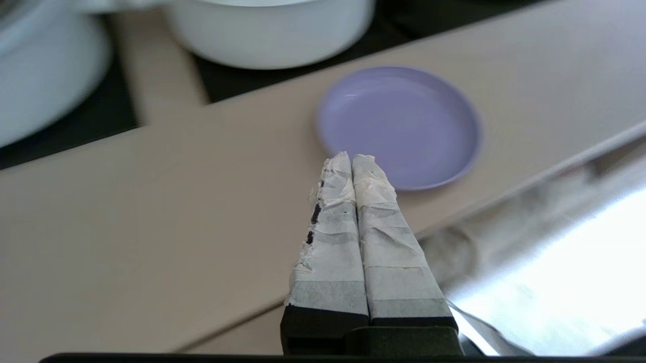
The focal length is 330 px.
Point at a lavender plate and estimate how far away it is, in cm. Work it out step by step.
Pixel: (397, 116)
Edge pixels: (331, 88), (473, 163)
Size in the image = √((473 - 331)² + (163 - 88)²) = 161 px
Actual size ≈ 20.1 cm
Distance from the camera = focal length × actual size / size in the image = 330 × 20.1 / 161 = 41.2 cm
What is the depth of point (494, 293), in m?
1.164
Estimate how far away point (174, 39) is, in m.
0.518
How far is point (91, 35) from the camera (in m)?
0.437
